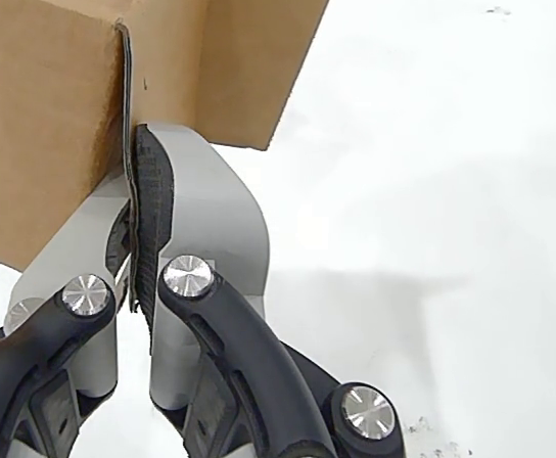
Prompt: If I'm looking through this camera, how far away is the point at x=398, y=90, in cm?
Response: It's 33.0cm away.

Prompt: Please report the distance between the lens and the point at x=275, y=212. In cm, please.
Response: About 31.7cm from the camera.

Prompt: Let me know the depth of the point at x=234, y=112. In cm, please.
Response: 17.8cm, roughly.

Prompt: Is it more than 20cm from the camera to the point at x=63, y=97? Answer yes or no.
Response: No

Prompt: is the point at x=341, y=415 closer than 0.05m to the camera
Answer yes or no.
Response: No

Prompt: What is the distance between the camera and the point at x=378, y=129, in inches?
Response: It's 12.7in away.

